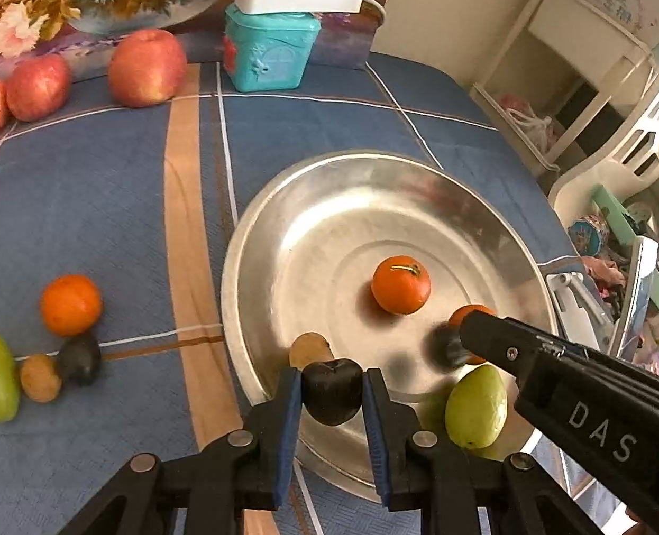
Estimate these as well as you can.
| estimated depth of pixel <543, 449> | 183 millimetres. |
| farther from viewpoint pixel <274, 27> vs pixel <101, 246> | Pixel <274, 27>. |
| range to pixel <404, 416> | 87 millimetres. |
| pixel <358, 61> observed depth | 361 millimetres. |
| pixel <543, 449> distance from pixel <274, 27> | 413 millimetres. |
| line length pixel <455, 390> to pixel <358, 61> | 392 millimetres. |
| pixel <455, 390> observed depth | 170 millimetres. |
